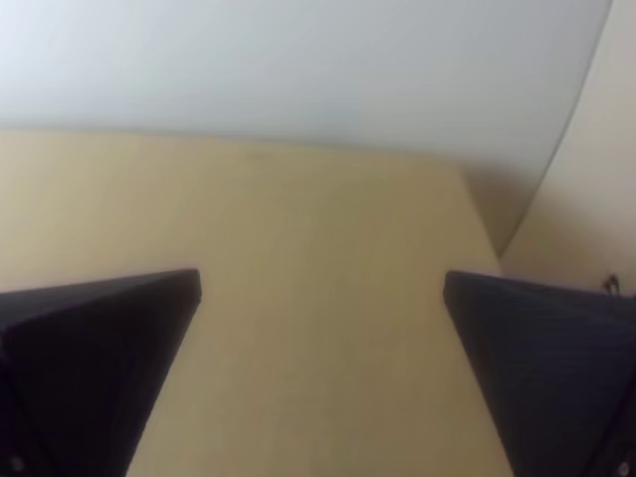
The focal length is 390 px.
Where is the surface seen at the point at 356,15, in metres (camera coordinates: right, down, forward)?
(0.059, -0.344, 0.539)

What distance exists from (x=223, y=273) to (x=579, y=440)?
1.275 ft

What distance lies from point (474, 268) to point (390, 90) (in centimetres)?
34.9

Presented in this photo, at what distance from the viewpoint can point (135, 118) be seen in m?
0.659

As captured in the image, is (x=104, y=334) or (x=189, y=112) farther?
(x=189, y=112)

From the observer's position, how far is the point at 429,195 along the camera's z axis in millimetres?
536

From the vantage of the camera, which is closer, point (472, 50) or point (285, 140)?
point (472, 50)

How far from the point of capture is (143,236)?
432 millimetres

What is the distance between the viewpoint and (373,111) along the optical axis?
65.9 centimetres

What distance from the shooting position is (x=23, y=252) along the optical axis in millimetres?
383

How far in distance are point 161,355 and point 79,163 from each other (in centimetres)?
54.4

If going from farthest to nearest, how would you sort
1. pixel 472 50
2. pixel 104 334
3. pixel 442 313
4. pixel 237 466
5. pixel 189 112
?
1. pixel 189 112
2. pixel 472 50
3. pixel 442 313
4. pixel 237 466
5. pixel 104 334

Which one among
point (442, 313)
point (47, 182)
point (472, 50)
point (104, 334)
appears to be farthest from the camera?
point (472, 50)

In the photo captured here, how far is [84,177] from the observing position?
48.7 cm

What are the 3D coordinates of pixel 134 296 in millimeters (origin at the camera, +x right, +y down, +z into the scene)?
(-38, 13, 76)

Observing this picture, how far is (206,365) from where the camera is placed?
338 millimetres

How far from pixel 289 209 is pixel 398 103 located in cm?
31.1

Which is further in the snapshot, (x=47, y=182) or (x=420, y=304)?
(x=47, y=182)

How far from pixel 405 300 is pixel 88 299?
376mm

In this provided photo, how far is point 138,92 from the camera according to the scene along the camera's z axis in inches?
24.50

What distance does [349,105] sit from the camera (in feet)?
2.139

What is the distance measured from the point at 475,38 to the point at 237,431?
64.9cm

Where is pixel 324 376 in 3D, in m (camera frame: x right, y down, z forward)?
(0.005, 0.127, 0.344)
